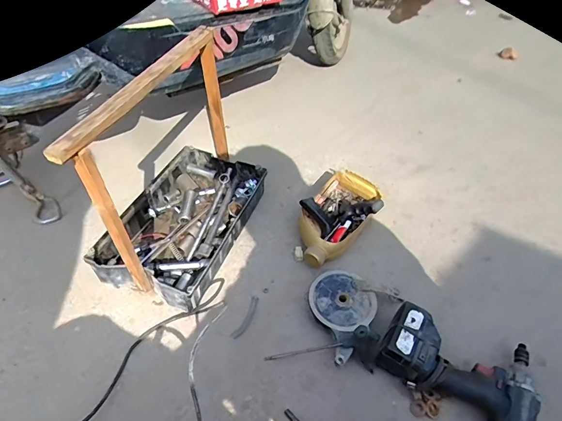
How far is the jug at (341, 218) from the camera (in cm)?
82.3
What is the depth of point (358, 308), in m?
0.652
